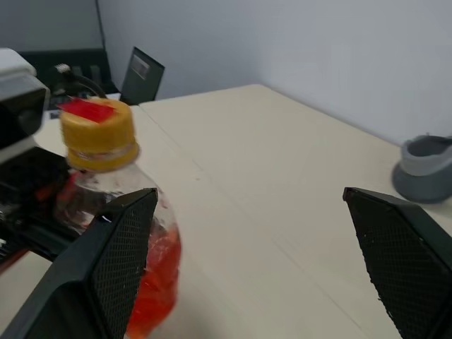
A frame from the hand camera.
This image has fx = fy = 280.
What does the cap measure across? Measure in m. A rough figure will do. Answer: 0.03 metres
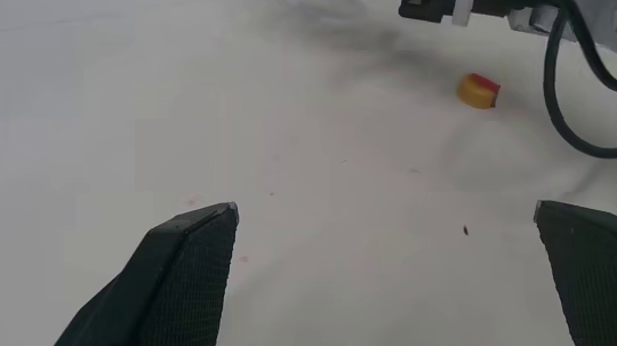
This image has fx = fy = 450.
What does the small yellow cap measure across? Measure in m. A rough figure will do. Answer: 0.03 metres
